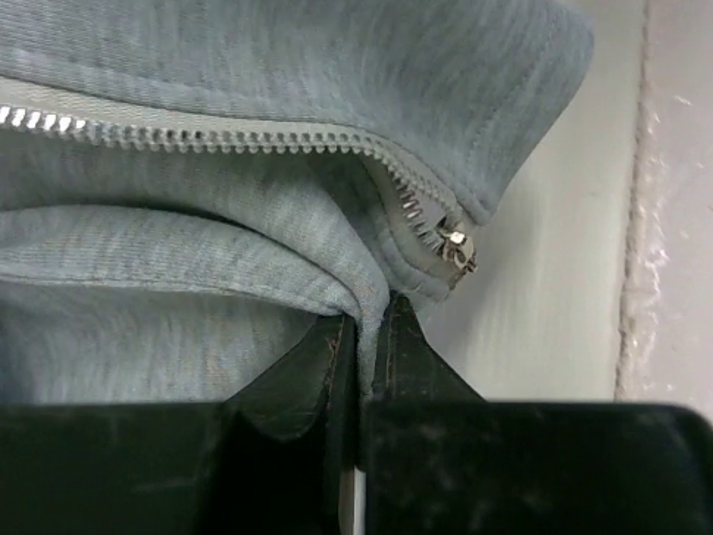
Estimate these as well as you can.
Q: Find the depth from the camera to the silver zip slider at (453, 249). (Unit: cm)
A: 15 centimeters
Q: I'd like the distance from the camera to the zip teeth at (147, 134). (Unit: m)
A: 0.11 meters
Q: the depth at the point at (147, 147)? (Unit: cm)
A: 11 centimeters
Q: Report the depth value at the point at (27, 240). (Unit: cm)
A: 13 centimeters
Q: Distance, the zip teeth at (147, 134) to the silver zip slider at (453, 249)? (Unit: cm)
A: 8 centimeters
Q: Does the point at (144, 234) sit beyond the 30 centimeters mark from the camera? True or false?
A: false
